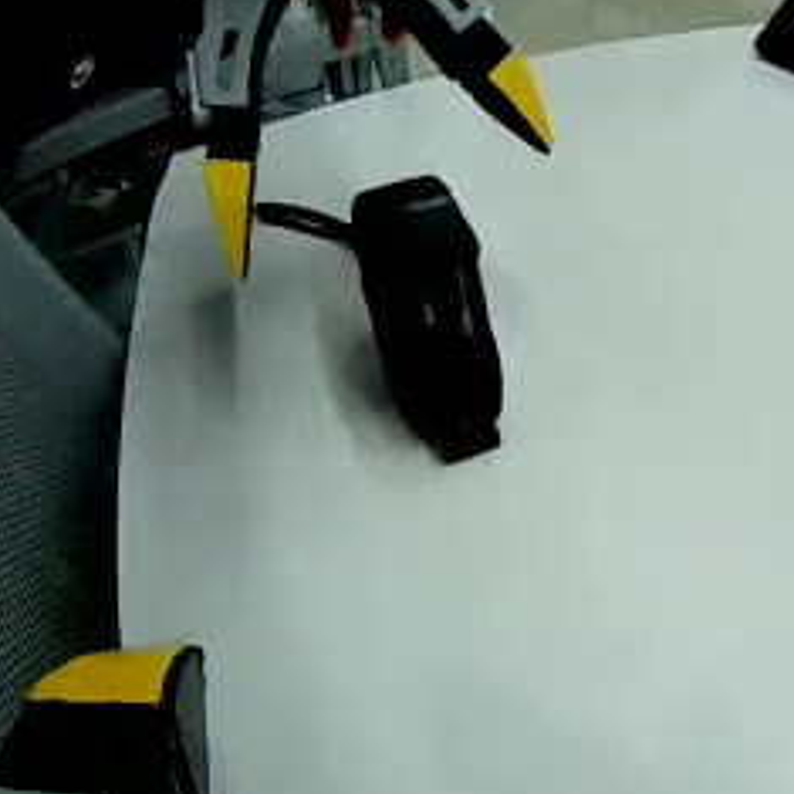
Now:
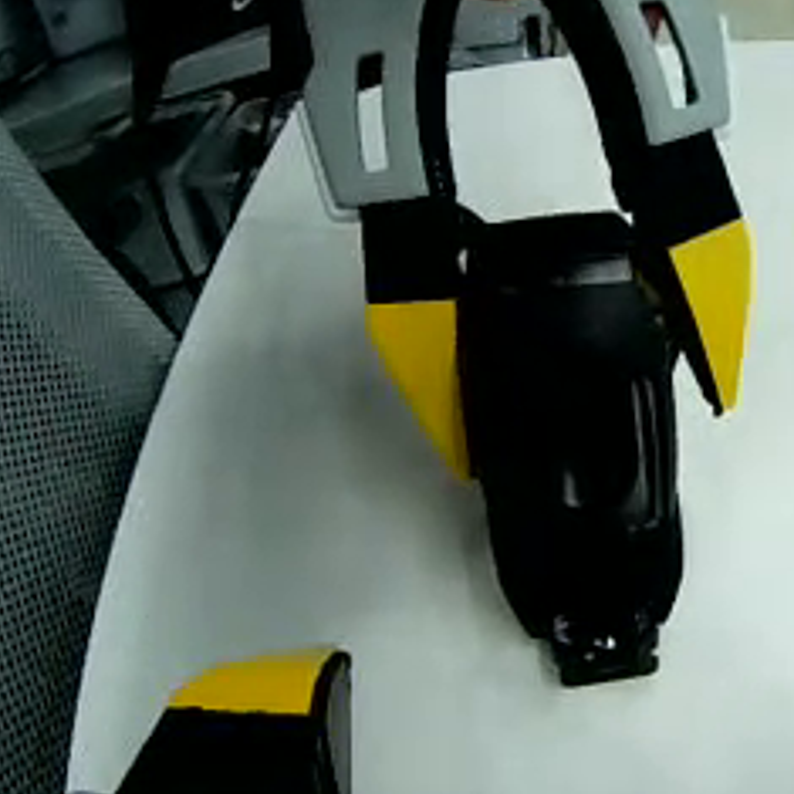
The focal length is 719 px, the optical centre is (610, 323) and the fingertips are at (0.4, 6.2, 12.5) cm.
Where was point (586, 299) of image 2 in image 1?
[423, 215]
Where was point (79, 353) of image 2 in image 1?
[52, 364]
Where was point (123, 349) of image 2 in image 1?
[84, 354]
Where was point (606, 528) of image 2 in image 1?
[452, 341]
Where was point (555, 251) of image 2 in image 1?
[401, 197]
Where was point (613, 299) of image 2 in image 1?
[439, 214]
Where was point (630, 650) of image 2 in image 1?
[480, 429]
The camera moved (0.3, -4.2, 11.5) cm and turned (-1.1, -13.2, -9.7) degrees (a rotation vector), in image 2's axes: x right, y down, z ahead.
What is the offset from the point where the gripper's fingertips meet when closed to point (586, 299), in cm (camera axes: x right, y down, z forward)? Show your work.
In image 1: (423, 215)
Lens distortion: small
With the camera's turn undone = (423, 215) rotated by (1.1, 13.2, 9.7) degrees = (613, 189)
Disparity in y = 189 - 299 = -110 px
Pixels from centre = 189 - 323 = -134 px
Depth = (focal length * move down - pixels from centre * move ahead) / disparity = (719 * (-4.2) - (-134) * 11.5) / (-110) = (-3019.8 - (-1541)) / (-110) = -1478.8 / (-110) = 13.4 cm
Right of the camera = (x - centre x) * depth / focal length = (586 - 610) * 13.4 / 719 = -0.4 cm
Down from the camera = (y - centre y) * depth / focal length = (299 - 323) * 13.4 / 719 = -0.4 cm
Offset = (right, down, depth) - fingertips = (-0.4, -0.4, 13.4) - (0.4, 6.2, 12.5) = (-0.8, -6.6, 0.9) cm
Between the fingers? no
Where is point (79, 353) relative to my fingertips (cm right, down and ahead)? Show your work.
In image 1: (52, 364)
Lens distortion: too large to triangulate
Depth by eye ≈ 22.4 cm
Right of the camera ≈ -20.7 cm
Down from the camera ≈ 1.2 cm
Offset = (right, down, depth) - fingertips = (-20.7, 1.2, 22.4) - (0.4, 6.2, 12.5) = (-21.1, -5.0, 9.9) cm
Between the fingers? no
